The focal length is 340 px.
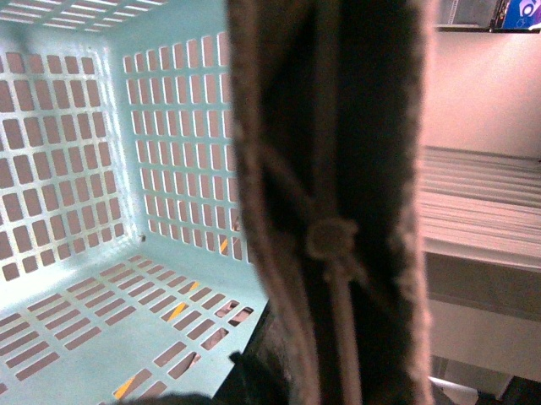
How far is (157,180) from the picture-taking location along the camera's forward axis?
31.4cm

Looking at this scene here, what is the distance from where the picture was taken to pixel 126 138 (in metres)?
0.310

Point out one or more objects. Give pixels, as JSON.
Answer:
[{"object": "brown handle", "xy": [278, 126]}]

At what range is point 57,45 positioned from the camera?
0.254 m

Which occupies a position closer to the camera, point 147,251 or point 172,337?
point 172,337

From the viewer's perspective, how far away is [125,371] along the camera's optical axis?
22.3 centimetres

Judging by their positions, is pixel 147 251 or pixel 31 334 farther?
pixel 147 251

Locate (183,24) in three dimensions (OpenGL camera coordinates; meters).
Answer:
(-0.062, 0.130, -0.238)

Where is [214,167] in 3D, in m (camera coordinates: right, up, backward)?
(-0.045, 0.032, -0.276)

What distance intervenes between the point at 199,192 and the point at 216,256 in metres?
0.059

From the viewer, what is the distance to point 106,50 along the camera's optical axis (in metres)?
0.279

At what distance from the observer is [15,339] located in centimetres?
24.4

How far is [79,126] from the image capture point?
0.282 metres

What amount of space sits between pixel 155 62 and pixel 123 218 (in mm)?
153

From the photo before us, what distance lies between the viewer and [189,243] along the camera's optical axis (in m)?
0.316

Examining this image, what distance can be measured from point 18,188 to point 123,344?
0.143 meters

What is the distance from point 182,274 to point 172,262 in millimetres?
20
